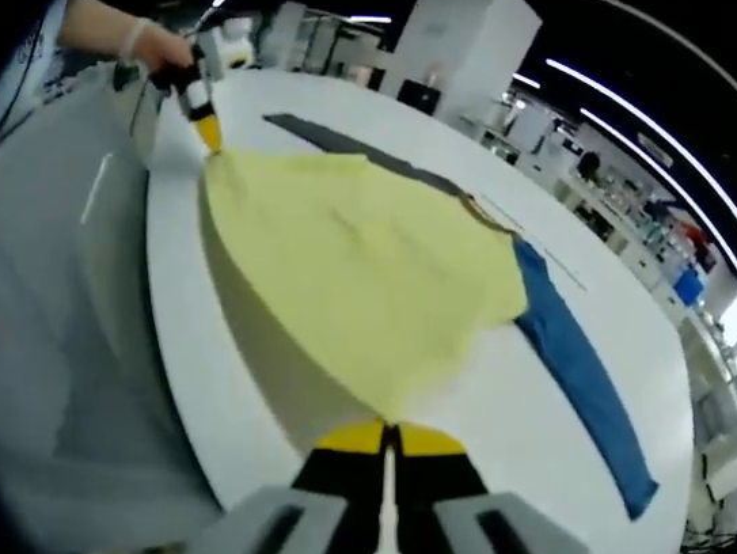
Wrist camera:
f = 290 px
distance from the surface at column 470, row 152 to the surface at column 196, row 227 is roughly 86.0cm
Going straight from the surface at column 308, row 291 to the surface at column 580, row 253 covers 64.9cm.
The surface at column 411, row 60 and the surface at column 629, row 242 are 278.5cm apart.
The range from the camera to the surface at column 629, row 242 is 150.4cm.
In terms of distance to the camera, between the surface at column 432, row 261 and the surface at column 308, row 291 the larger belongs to the surface at column 432, row 261.
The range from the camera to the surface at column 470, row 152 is 84.0cm.
